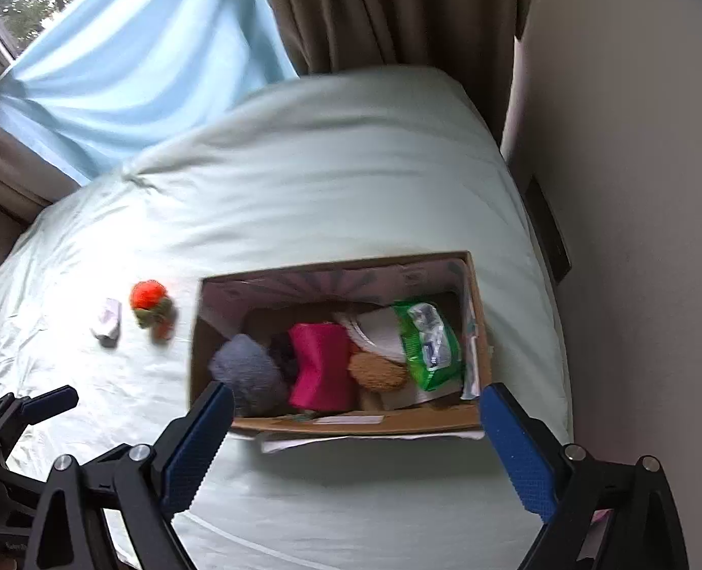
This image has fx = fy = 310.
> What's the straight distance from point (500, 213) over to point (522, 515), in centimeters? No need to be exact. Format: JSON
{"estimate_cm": 40}
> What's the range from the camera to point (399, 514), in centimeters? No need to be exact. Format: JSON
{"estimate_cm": 28}
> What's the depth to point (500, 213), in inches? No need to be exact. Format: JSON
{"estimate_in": 16}
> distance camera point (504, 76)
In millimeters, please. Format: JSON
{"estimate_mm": 545}
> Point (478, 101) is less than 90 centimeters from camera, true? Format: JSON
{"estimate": true}
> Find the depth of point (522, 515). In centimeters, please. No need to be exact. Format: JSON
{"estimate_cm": 25}
